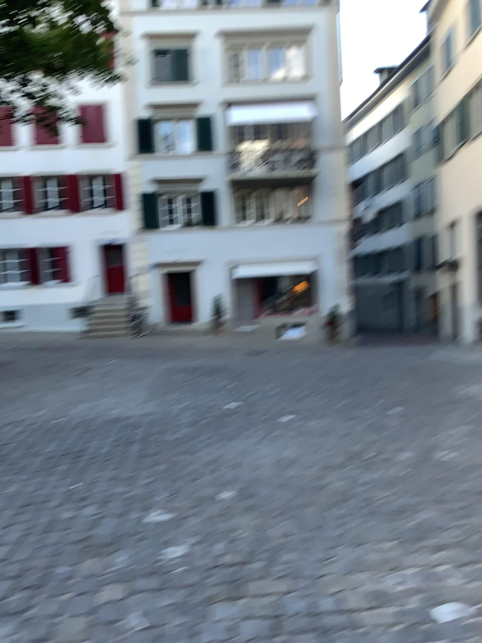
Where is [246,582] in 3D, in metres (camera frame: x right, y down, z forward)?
(0.03, 1.20, 2.39)

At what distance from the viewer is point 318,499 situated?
334 cm

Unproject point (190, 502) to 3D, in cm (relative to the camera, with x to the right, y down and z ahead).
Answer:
(-31, 117, 331)

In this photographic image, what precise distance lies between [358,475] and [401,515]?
72 cm

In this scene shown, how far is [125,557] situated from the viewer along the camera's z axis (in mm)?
2650

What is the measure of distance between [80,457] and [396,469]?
95.6 inches

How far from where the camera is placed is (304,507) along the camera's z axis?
3.23 meters

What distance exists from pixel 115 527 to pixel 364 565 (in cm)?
137

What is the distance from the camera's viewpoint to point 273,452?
4.34m

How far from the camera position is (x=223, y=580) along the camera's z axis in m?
2.41

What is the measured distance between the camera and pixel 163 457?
4191 millimetres

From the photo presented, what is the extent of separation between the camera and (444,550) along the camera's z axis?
8.74 feet

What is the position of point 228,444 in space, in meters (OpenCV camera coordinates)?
(-0.10, 1.11, 4.52)

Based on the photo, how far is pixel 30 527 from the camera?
3.01m

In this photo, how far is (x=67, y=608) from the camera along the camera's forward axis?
227 centimetres
